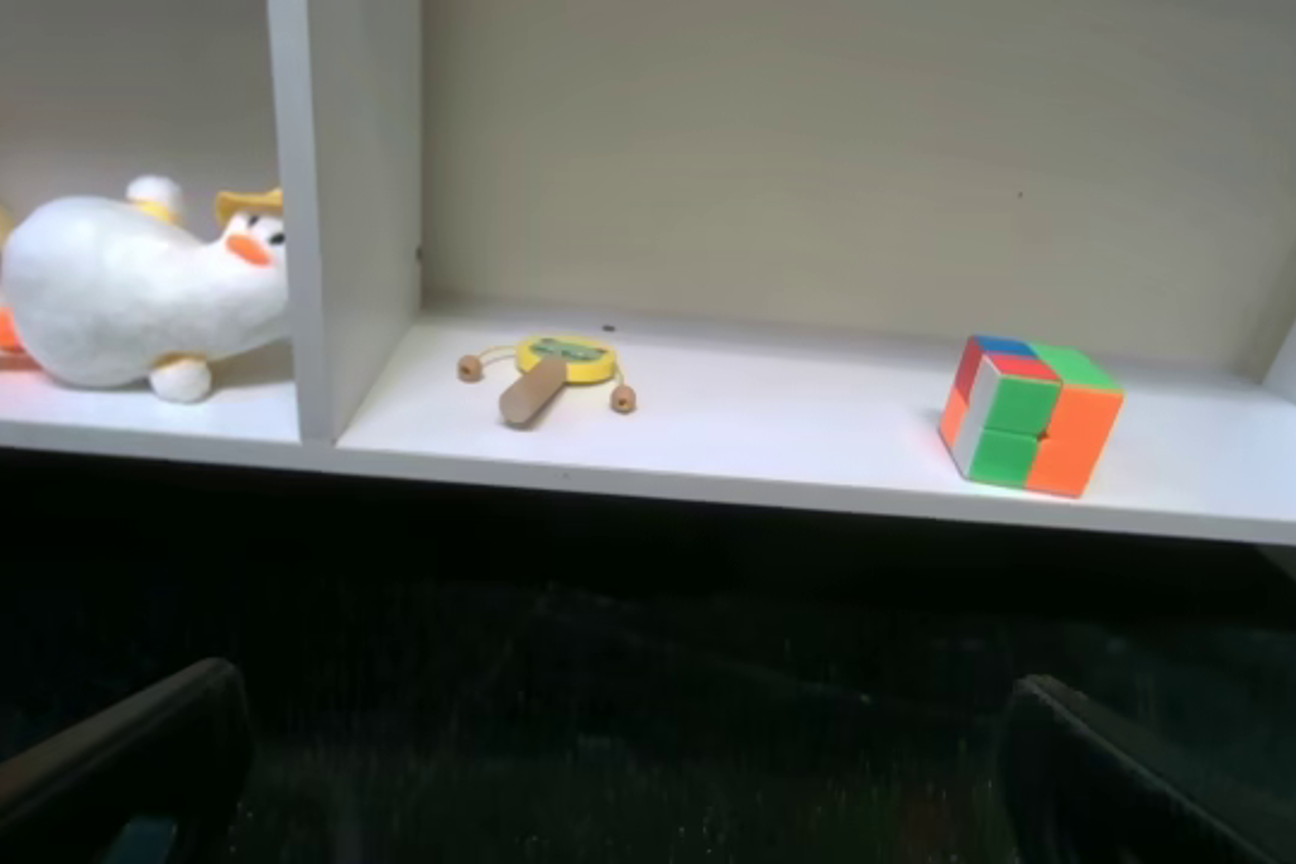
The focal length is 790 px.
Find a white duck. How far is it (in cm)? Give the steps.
Position in the image: (140, 301)
Opposite edges: (68, 382), (85, 198)
Span in the image = √((85 − 68)² + (382 − 198)²) = 185 px
Physical span ≈ 7.3 cm
Depth = focal length × physical span ÷ span in the image = 790 × 7.3 ÷ 185 = 31.2 cm
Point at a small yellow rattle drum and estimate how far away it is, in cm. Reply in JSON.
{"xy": [562, 361], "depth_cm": 37.4}
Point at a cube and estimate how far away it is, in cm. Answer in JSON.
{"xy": [1030, 411], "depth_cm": 31.5}
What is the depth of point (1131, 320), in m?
0.496
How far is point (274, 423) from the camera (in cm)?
30.6
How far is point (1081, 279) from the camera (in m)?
0.482
